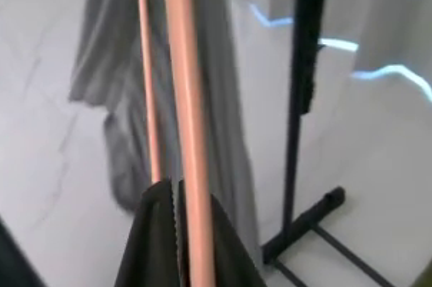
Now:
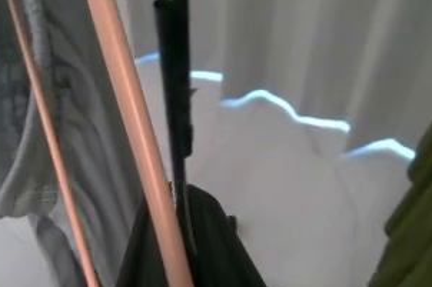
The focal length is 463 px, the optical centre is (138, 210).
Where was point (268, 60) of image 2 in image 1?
[411, 35]
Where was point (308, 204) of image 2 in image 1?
[427, 189]
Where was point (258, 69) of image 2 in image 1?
[398, 43]
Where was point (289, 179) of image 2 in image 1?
[412, 160]
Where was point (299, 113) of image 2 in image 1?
out of view
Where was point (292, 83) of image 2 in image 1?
out of view
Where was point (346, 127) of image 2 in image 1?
out of view
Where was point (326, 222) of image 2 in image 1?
out of view
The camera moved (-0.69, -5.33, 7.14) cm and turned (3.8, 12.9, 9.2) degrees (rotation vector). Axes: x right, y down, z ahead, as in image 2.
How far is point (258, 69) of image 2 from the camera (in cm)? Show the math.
Same point in image 1: (398, 43)
Lens distortion: too large to triangulate
Depth ≈ 141.8 cm
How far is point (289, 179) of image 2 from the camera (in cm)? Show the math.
Same point in image 1: (412, 160)
Lens distortion: small
With the camera's turn undone = (412, 160) rotated by (-3.8, -12.9, -9.2) degrees = (277, 163)
Shift in y = 163 − 179 = -16 px
Pixels from centre = 163 − 210 = -47 px
Depth = (focal length × move down − pixels from centre × move ahead) / shift = (463 × (-5.33) − (-47) × 7.14) / (-16) = (-2467.79 − (-335.58)) / (-16) = -2132.21 / (-16) = 133.3 cm
